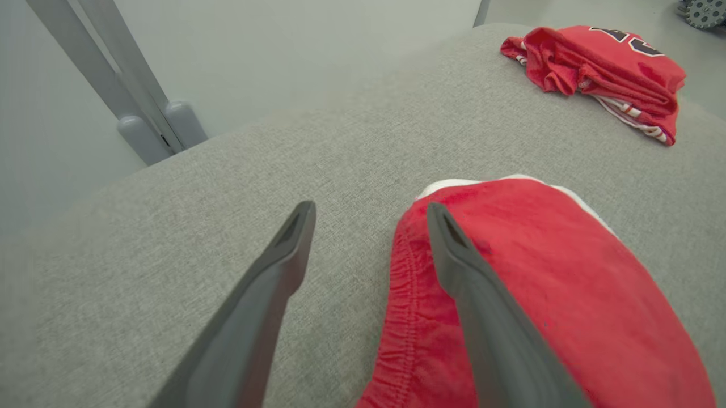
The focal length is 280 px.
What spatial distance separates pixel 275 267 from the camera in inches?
2.93

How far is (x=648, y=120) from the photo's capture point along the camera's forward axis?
9.87 inches

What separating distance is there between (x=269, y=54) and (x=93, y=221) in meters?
0.421

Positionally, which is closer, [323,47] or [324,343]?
[324,343]

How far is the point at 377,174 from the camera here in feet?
0.669

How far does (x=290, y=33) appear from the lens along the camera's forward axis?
49.7 cm

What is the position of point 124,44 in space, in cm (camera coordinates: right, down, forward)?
(-31.9, -20.2, 35.3)

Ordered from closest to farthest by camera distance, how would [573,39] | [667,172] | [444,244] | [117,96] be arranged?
[444,244] → [667,172] → [573,39] → [117,96]

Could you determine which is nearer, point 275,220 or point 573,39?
point 275,220

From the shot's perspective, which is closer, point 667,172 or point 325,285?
point 325,285

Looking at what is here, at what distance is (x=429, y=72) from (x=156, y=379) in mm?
335

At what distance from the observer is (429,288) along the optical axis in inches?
4.45

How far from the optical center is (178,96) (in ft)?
1.451

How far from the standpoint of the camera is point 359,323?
0.142m

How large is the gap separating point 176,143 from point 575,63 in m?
0.597

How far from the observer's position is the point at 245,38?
1.480 feet

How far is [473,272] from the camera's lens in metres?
0.071

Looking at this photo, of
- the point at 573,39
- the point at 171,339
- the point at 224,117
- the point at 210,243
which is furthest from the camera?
the point at 224,117

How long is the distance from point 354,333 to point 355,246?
48 millimetres

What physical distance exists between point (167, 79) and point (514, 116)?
483 millimetres

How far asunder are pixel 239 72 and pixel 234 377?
1.756ft

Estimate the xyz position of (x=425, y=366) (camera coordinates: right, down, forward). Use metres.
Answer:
(0.023, 0.064, 0.102)

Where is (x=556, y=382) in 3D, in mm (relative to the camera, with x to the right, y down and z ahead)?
(35, 34, 48)
